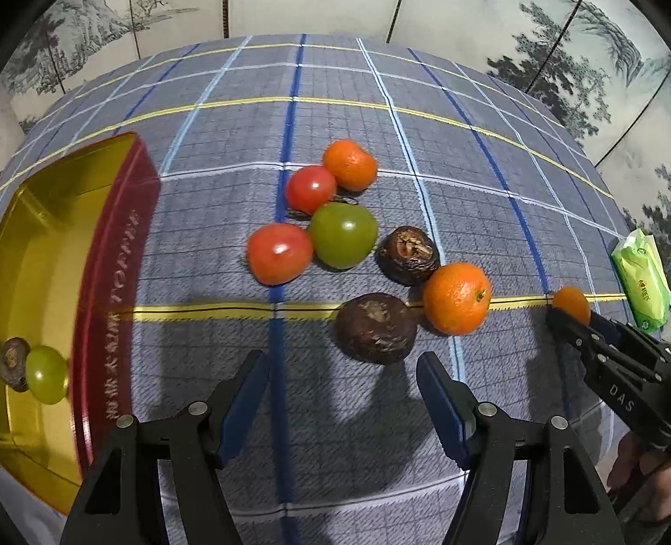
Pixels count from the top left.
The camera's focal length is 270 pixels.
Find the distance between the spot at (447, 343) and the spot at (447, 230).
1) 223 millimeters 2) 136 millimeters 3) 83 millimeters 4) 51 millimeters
3)
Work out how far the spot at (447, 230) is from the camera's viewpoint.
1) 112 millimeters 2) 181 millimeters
2)
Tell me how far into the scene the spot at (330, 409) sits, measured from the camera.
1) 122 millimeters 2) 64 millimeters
1)
